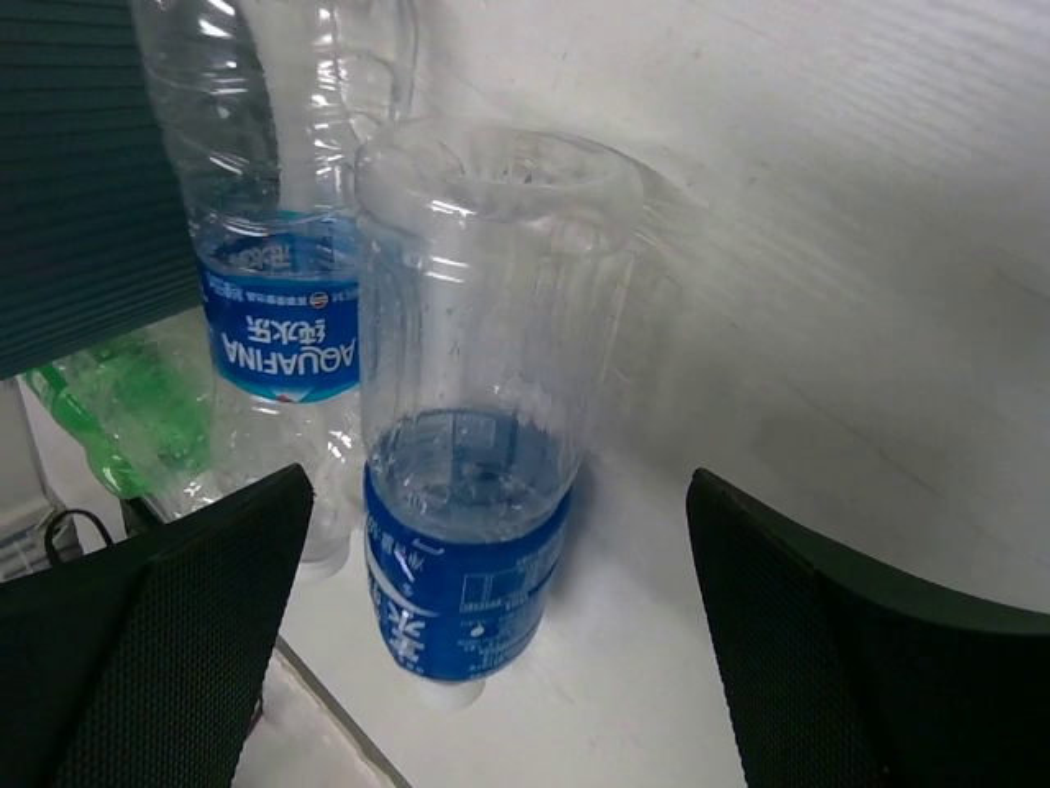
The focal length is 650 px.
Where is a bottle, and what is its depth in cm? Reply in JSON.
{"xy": [453, 499], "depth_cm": 17.4}
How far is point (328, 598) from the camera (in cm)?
37.5
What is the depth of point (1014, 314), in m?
0.125
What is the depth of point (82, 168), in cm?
19.3
